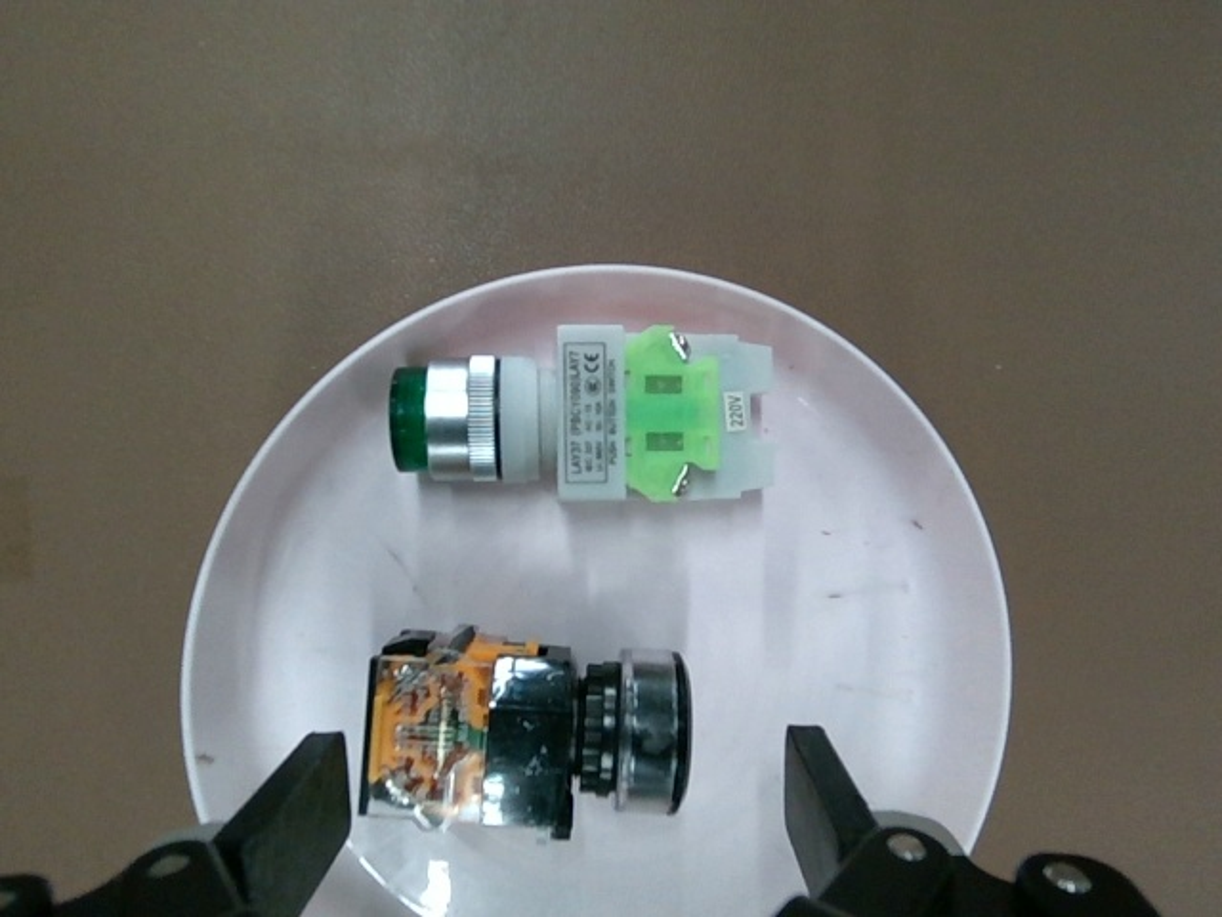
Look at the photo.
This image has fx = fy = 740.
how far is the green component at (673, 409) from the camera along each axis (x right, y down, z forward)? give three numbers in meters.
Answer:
(0.012, -0.012, 0.157)
